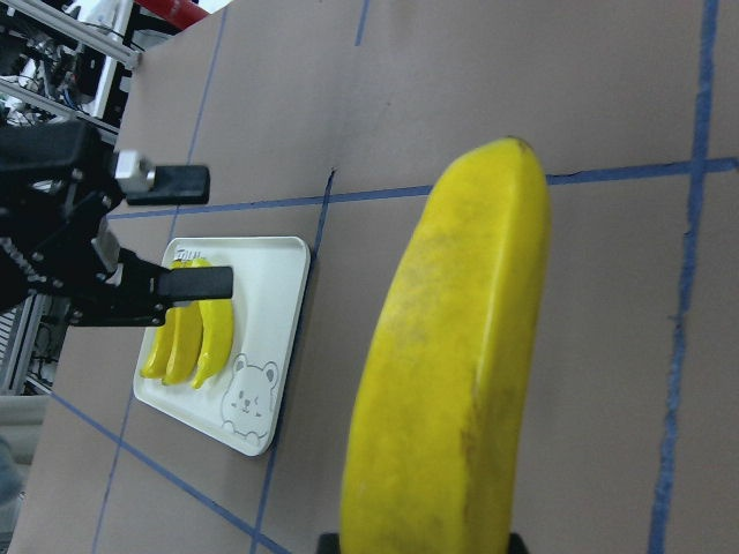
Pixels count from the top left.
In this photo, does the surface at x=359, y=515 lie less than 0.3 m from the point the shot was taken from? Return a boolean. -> true
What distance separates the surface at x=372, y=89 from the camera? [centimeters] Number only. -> 64.5
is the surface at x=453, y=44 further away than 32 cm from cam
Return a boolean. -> true
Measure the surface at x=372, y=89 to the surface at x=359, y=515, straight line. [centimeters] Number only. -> 59.8
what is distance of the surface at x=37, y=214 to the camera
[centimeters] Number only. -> 34.1
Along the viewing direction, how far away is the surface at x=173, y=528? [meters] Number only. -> 0.718
